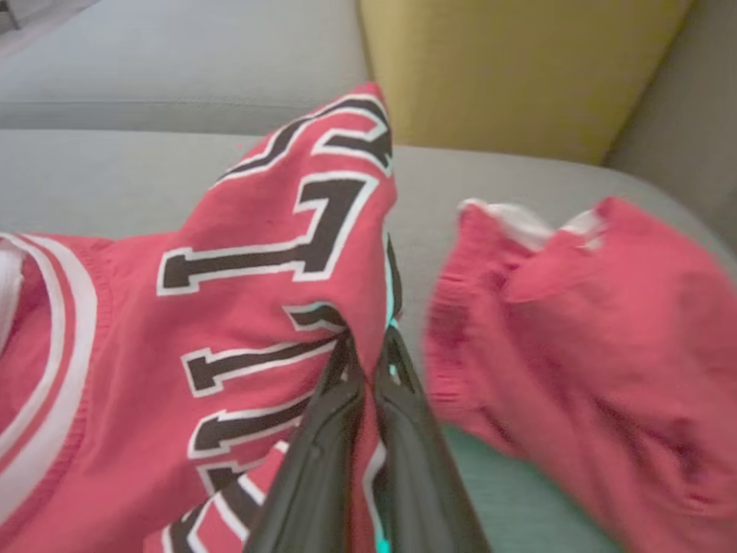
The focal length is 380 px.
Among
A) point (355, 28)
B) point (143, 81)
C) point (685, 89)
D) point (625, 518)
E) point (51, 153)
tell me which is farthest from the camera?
point (355, 28)

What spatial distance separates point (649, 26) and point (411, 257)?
41.0cm

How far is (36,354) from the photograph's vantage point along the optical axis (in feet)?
0.454

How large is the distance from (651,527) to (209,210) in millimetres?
189

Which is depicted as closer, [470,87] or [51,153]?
[51,153]

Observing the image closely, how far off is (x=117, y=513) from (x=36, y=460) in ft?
0.121

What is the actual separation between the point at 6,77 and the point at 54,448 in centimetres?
63.7

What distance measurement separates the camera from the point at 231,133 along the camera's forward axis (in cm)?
51.3

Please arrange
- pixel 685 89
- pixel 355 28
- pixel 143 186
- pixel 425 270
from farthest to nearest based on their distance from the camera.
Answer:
1. pixel 355 28
2. pixel 685 89
3. pixel 143 186
4. pixel 425 270

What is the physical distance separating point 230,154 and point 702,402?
339 mm

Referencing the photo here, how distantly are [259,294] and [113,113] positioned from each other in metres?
0.537

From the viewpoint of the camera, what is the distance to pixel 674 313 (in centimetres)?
14.6

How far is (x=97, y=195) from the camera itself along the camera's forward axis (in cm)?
26.8

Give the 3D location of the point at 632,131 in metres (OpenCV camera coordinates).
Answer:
(0.344, -0.189, 0.503)

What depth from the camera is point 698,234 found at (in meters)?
0.330

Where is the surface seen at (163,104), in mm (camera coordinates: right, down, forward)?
(-263, -221, 495)

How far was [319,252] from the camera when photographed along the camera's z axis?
86 mm

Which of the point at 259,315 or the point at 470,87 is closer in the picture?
the point at 259,315

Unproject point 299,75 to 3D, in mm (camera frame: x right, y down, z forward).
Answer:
(-97, -279, 546)

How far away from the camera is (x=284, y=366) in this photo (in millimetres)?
98

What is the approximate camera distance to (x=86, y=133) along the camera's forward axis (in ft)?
1.133

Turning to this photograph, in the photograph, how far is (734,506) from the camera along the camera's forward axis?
12.2cm

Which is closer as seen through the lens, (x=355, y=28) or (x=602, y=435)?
(x=602, y=435)
